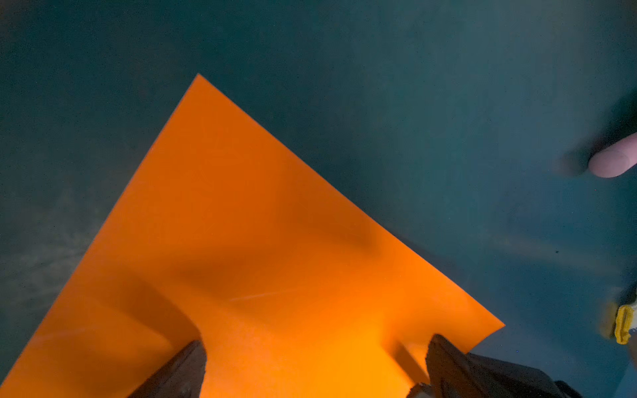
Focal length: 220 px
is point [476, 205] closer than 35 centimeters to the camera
Yes.

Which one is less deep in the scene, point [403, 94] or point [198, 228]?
point [198, 228]

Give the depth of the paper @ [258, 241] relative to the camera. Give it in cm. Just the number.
9.5

